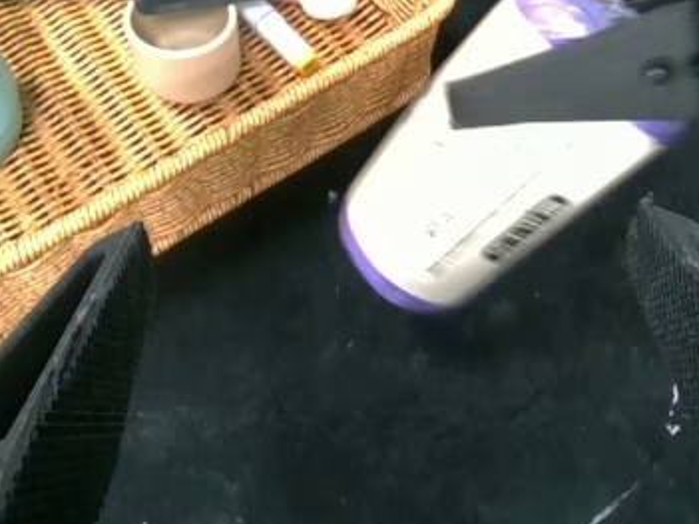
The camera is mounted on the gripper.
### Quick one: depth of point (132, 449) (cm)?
28.6 cm

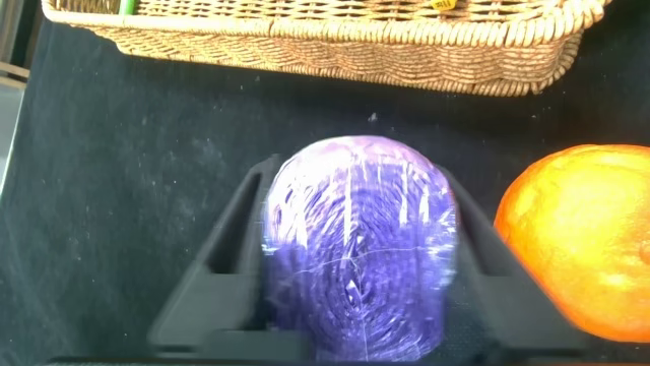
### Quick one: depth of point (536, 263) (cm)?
11.2 cm

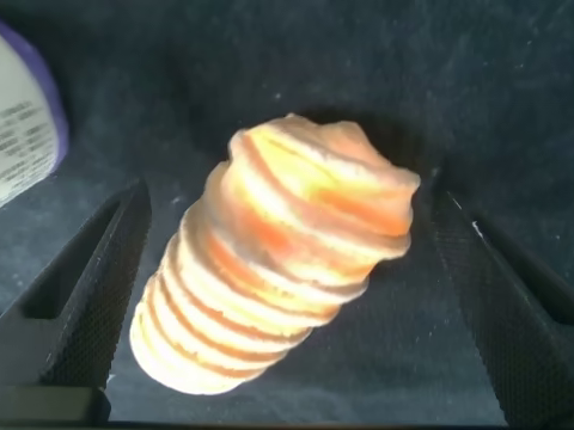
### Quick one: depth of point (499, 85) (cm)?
10.8 cm

